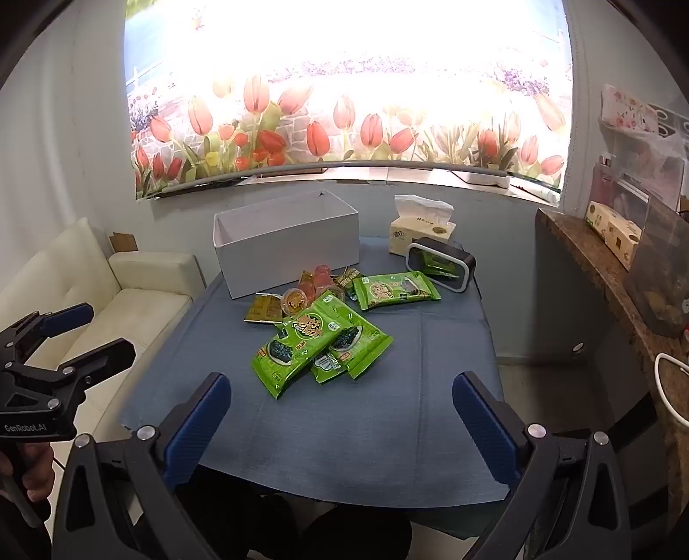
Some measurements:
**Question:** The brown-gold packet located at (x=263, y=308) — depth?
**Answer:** The depth is 44.8 cm.

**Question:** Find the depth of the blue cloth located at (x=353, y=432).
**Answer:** About 28.4 cm from the camera.

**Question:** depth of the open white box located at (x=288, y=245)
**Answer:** About 49.5 cm.

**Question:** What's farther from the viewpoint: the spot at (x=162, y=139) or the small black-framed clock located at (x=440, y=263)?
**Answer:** It would be the spot at (x=162, y=139).

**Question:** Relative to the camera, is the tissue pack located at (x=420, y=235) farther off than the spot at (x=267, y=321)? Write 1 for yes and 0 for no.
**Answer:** 1

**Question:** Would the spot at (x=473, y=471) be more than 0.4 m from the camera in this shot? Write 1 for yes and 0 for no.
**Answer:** 0

